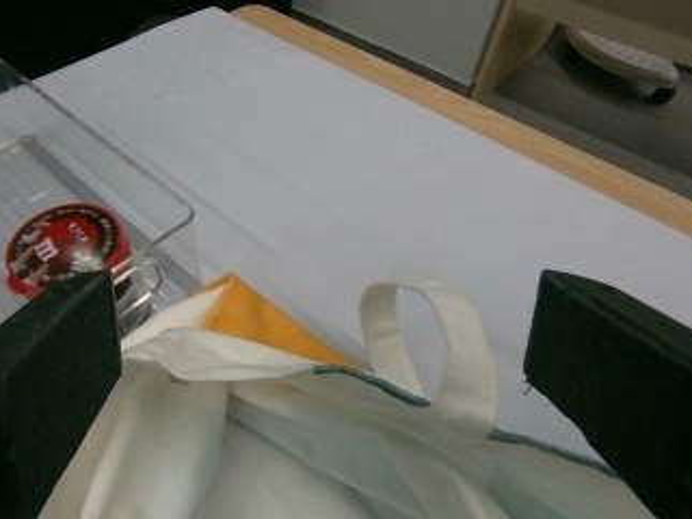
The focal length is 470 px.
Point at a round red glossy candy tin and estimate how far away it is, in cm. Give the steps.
Location: (72, 243)
Edge pixels: (8, 264), (119, 224)
Apparent span = sqrt((119 - 8)**2 + (264 - 224)**2) = 118 px
True span ~ 6.2 cm
Distance = focal length * true span / apparent span = 470 * 6.2 / 118 = 24.7 cm
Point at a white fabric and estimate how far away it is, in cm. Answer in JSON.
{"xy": [318, 424], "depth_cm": 22.5}
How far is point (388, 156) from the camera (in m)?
0.437
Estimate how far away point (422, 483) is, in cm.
20.1
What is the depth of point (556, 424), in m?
0.284
